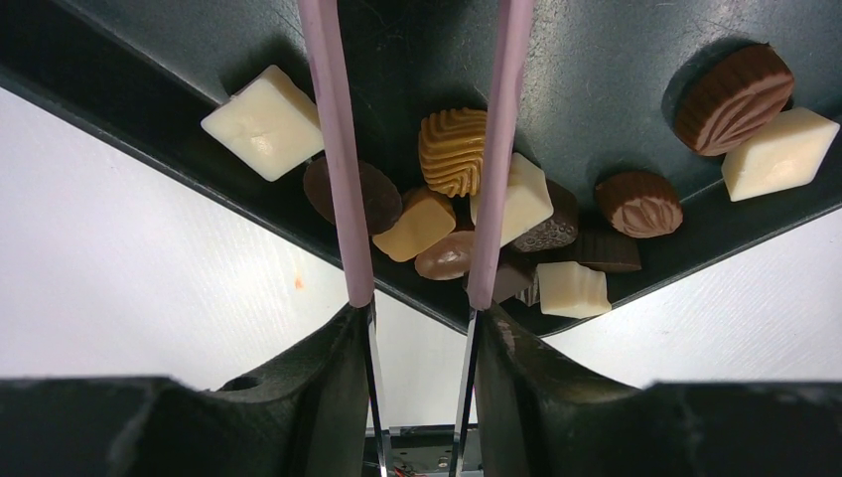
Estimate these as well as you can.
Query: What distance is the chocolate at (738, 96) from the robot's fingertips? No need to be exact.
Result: 12 centimeters away.
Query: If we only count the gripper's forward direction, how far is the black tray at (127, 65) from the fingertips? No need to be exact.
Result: 4 centimeters.
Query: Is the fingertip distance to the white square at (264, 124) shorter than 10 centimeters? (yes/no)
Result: Yes.
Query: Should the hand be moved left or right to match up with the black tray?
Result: Left for the black tray.
